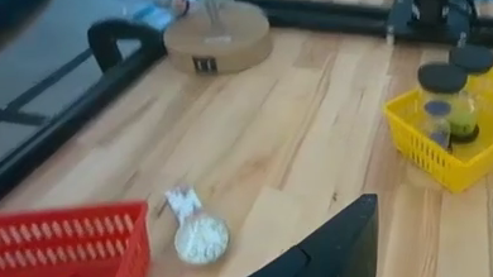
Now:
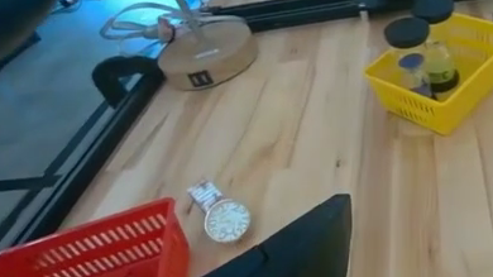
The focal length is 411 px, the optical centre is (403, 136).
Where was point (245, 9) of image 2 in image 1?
[267, 0]
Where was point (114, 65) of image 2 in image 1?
[116, 27]
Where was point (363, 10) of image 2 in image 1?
[390, 34]
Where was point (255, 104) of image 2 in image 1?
[258, 107]
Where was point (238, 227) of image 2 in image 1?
[211, 247]
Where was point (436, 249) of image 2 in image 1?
out of view
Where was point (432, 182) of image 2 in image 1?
[433, 245]
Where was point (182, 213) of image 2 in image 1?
[152, 216]
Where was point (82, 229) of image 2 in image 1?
[33, 215]
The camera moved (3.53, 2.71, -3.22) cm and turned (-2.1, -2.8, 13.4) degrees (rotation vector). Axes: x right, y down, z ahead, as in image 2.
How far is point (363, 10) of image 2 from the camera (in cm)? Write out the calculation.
Match in image 1: (390, 34)
Lens distortion: small
With the camera's turn undone = (390, 34) rotated by (2.1, 2.8, -13.4) degrees = (385, 22)
Parallax in x = 385 − 363 = 22 px
Pixels from centre = 385 − 403 = -18 px
Depth = (focal length × move right − pixels from centre × move ahead) / parallax = (411 × 3.53 − (-18) × (-3.22)) / 22 = (1450.83 − 57.96) / 22 = 1392.87 / 22 = 63.3 cm
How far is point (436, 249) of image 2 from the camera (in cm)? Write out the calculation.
Match in image 1: out of view, so can't triangulate
Estimated depth ≈ 34.1 cm
